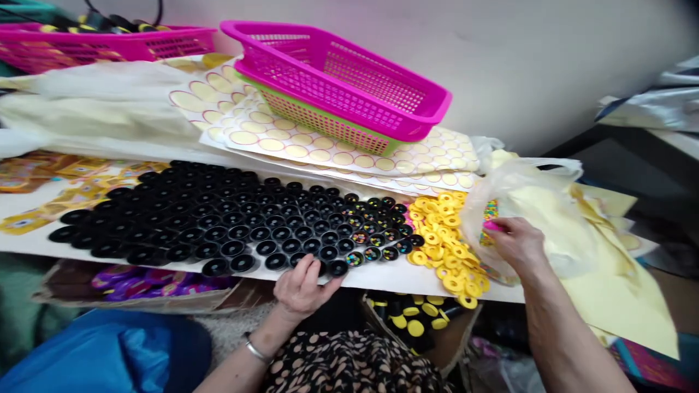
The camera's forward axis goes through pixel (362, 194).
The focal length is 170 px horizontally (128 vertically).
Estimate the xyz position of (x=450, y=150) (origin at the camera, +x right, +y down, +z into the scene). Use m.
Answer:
(0.216, -0.144, 0.426)

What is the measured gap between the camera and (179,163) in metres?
0.339

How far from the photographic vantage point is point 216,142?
285mm

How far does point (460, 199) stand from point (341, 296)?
38.2 cm

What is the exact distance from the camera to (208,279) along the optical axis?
14.75 inches

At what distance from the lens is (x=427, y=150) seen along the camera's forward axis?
41.4cm

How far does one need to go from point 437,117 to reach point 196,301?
0.649m

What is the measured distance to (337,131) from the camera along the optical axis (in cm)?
32.7

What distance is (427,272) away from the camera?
0.327 metres

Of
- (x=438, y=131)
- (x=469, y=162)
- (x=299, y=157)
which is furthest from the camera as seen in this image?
(x=438, y=131)

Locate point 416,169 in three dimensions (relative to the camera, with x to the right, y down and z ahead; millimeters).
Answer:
(112, -70, 361)

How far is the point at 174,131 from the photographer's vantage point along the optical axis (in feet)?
1.056

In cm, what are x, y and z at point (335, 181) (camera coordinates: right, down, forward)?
(-5.6, -3.6, 35.6)

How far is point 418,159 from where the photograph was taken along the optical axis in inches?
14.81

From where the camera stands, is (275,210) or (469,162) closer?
(275,210)

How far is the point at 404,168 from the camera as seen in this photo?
0.361 m

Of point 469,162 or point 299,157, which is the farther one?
point 469,162

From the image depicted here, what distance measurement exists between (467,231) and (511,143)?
0.717 m

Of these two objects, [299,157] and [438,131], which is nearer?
[299,157]

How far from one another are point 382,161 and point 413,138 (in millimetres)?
91

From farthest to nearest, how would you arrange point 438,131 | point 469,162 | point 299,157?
point 438,131
point 469,162
point 299,157

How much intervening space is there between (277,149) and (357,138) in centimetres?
14.5

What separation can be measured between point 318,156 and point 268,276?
0.929 ft
